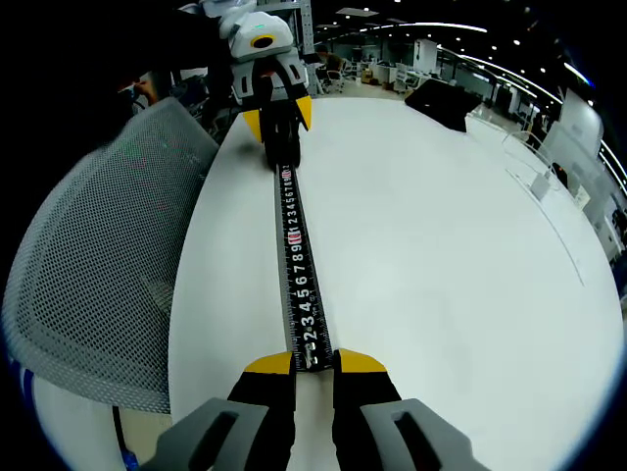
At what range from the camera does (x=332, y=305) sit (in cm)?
14.4

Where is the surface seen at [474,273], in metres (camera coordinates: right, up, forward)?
(0.144, -0.022, 0.147)

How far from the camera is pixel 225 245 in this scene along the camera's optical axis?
18.0cm

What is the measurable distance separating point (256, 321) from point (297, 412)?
0.234 feet

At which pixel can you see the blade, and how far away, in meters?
(295,259), 0.162 meters

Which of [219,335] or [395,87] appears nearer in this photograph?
[219,335]

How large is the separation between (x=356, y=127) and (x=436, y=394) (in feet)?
1.234

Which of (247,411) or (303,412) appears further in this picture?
(303,412)

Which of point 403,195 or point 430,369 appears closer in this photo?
point 430,369

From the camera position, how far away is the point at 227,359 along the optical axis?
12.3 centimetres

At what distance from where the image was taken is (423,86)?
433 millimetres

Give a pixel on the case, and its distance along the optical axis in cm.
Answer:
(276, 137), 23.6 cm

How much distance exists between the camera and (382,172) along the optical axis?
0.751 ft

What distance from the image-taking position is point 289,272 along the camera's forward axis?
0.155 m

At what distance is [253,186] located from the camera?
22.7cm

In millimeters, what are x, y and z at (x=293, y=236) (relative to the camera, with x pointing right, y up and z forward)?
(-18, 10, 175)

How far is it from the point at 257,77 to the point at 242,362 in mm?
324

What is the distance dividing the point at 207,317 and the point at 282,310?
2.45 inches

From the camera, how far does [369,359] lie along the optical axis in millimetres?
90
